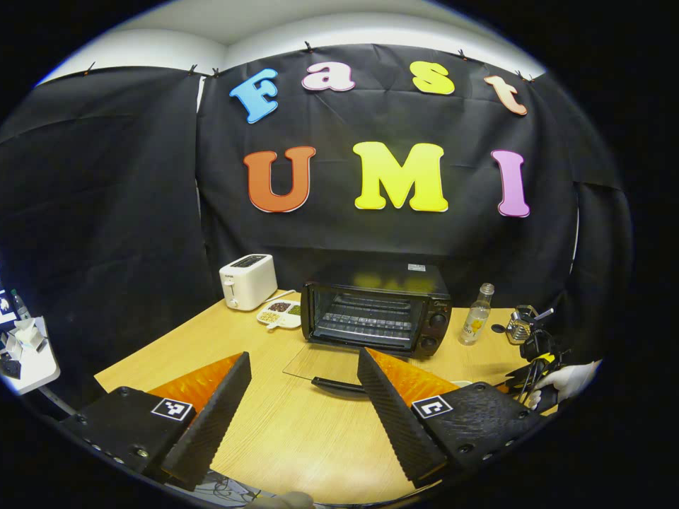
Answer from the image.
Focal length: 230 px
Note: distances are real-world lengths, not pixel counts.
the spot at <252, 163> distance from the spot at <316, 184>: 29.3 cm
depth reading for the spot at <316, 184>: 78.9 cm
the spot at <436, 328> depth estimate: 41.2 cm
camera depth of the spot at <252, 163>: 79.7 cm
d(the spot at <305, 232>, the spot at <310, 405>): 65.9 cm
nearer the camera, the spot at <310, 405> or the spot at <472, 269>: the spot at <310, 405>
